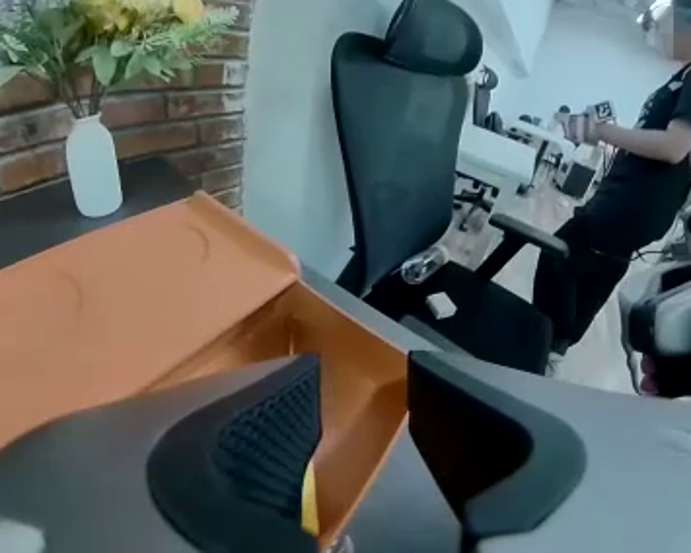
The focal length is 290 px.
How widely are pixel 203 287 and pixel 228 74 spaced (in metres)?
0.514

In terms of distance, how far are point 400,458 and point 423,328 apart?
0.940 ft

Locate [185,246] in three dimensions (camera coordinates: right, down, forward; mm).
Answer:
(-125, -20, 216)

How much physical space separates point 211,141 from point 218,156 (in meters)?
0.043

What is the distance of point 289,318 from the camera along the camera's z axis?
0.257 m

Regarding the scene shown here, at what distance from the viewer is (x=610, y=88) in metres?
2.519

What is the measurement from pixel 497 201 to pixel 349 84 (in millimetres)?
749

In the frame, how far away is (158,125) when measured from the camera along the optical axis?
43.7 centimetres

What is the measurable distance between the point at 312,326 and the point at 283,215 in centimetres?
44.8

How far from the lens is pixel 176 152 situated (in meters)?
0.497

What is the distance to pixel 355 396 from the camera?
225 millimetres

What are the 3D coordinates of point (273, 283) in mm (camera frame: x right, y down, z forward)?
(-52, 6, 212)

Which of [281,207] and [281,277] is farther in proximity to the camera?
[281,207]

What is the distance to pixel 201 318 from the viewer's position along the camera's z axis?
0.178 m

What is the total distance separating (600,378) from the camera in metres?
1.203

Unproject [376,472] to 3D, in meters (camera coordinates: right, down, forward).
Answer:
(0.015, 0.102, 0.143)

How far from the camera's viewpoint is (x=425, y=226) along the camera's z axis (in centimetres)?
71.5

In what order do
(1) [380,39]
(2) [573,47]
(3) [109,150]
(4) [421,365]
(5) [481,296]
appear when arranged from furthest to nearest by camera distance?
(2) [573,47], (5) [481,296], (1) [380,39], (3) [109,150], (4) [421,365]

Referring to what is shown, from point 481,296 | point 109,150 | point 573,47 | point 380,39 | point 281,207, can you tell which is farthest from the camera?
point 573,47

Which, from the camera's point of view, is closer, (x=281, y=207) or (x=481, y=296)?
(x=281, y=207)

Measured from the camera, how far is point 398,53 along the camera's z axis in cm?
39.4

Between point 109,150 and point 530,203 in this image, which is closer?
point 109,150

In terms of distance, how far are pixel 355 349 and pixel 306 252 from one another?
1.625 feet
